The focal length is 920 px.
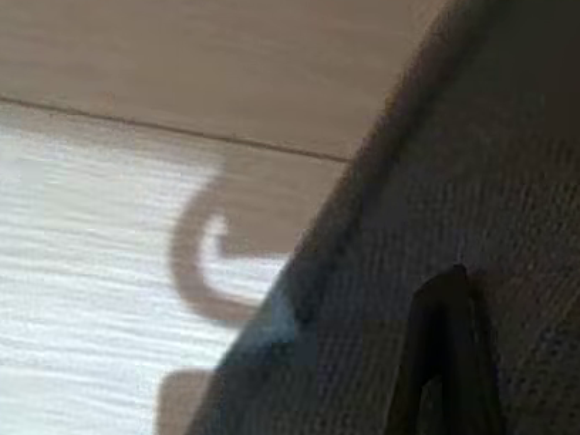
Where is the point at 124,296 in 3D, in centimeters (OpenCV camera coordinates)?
(-3.4, 1.7, 19.4)

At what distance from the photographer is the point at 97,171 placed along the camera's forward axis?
19.8 centimetres

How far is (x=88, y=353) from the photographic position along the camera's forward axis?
193 mm

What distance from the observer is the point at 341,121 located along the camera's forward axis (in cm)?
19.4

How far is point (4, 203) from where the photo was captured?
0.199 m

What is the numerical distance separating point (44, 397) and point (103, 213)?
3.9 centimetres

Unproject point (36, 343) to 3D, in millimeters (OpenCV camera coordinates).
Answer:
(-52, 26, 194)

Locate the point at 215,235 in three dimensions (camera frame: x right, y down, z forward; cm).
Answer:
(-1.5, 0.4, 19.5)

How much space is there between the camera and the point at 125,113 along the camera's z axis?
7.90 inches

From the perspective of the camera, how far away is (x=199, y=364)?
0.191 metres

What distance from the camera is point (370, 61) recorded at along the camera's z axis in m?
0.196

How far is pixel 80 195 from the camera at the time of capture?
0.198m

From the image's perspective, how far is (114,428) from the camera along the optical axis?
19.0cm
